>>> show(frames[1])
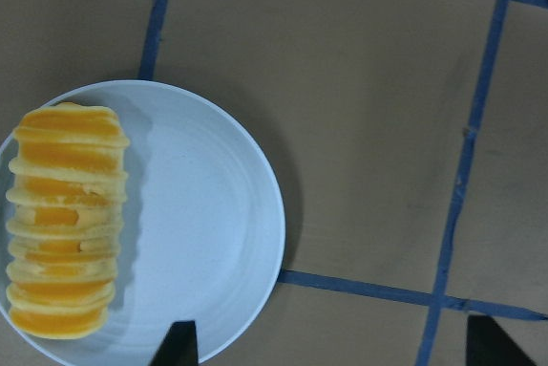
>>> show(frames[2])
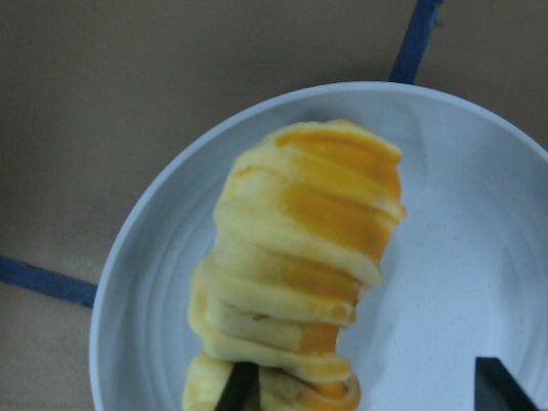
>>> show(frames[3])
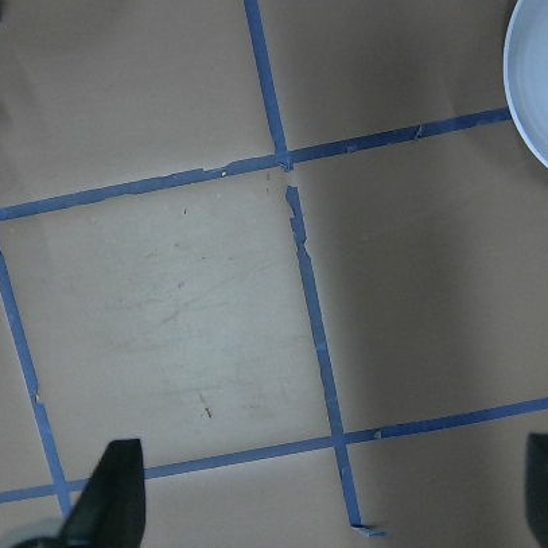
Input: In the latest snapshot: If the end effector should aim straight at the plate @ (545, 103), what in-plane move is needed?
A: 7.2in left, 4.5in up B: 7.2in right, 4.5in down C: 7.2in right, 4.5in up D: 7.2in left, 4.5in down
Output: C
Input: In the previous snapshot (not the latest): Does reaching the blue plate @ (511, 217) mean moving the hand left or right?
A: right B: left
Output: A
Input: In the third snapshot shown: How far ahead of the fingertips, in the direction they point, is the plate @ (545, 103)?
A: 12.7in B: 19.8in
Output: A
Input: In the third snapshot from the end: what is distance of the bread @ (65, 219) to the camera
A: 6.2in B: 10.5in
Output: B
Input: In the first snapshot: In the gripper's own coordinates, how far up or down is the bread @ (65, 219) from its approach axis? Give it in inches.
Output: 0.6in up
